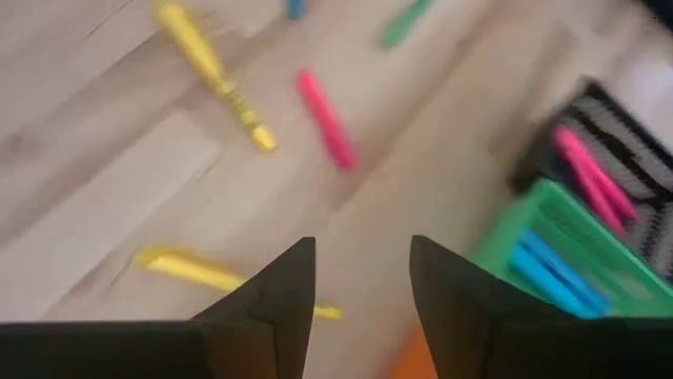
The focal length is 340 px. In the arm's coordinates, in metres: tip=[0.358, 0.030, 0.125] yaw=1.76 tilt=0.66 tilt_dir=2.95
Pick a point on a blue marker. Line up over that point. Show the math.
Blue marker: at (527, 264)
Spot straight below the gripper: (293, 265)
Error right in the image: about 0.189 m
Error up in the image: about 0.002 m
Image right, in the arm's axes = (cos(yaw), sin(yaw)) = (cos(1.76), sin(1.76)) = (-0.188, 0.982)
Image up, in the arm's axes = (-sin(yaw), cos(yaw)) = (-0.982, -0.188)
Move = error right * image right + error up * image up = 0.189 * (-0.188, 0.982) + 0.002 * (-0.982, -0.188) = (-0.037, 0.185) m
Target = tip + move = (0.358, 0.030) + (-0.037, 0.185) = (0.321, 0.215) m
Length of the move = sqrt((-0.037)^2 + 0.185^2) = 0.189 m
Already lined up (within 0.02 m)? 0.189 >= 0.02, so no
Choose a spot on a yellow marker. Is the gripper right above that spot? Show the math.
Yellow marker: at (174, 16)
Spot straight below the gripper: (293, 265)
Error right in the image: about -0.094 m
Error up in the image: about 0.173 m
Image right, in the arm's axes = (cos(yaw), sin(yaw)) = (cos(1.76), sin(1.76)) = (-0.188, 0.982)
Image up, in the arm's axes = (-sin(yaw), cos(yaw)) = (-0.982, -0.188)
Move = error right * image right + error up * image up = -0.094 * (-0.188, 0.982) + 0.173 * (-0.982, -0.188) = (-0.152, -0.125) m
Target = tip + move = (0.358, 0.030) + (-0.152, -0.125) = (0.206, -0.095) m
Length of the move = sqrt((-0.152)^2 + (-0.125)^2) = 0.197 m
Lined up (within 0.02 m)? 0.197 >= 0.02, so no
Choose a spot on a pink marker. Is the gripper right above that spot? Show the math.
Pink marker: at (338, 141)
Spot straight below the gripper: (293, 265)
Error right in the image: about 0.030 m
Error up in the image: about 0.092 m
Image right, in the arm's axes = (cos(yaw), sin(yaw)) = (cos(1.76), sin(1.76)) = (-0.188, 0.982)
Image up, in the arm's axes = (-sin(yaw), cos(yaw)) = (-0.982, -0.188)
Move = error right * image right + error up * image up = 0.030 * (-0.188, 0.982) + 0.092 * (-0.982, -0.188) = (-0.096, 0.012) m
Target = tip + move = (0.358, 0.030) + (-0.096, 0.012) = (0.262, 0.042) m
Length of the move = sqrt((-0.096)^2 + 0.012^2) = 0.097 m
Lined up (within 0.02 m)? 0.097 >= 0.02, so no
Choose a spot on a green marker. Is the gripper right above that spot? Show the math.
Green marker: at (398, 30)
Spot straight below the gripper: (293, 265)
Error right in the image: about 0.088 m
Error up in the image: about 0.208 m
Image right, in the arm's axes = (cos(yaw), sin(yaw)) = (cos(1.76), sin(1.76)) = (-0.188, 0.982)
Image up, in the arm's axes = (-sin(yaw), cos(yaw)) = (-0.982, -0.188)
Move = error right * image right + error up * image up = 0.088 * (-0.188, 0.982) + 0.208 * (-0.982, -0.188) = (-0.221, 0.047) m
Target = tip + move = (0.358, 0.030) + (-0.221, 0.047) = (0.137, 0.077) m
Length of the move = sqrt((-0.221)^2 + 0.047^2) = 0.226 m
Lined up (within 0.02 m)? 0.226 >= 0.02, so no
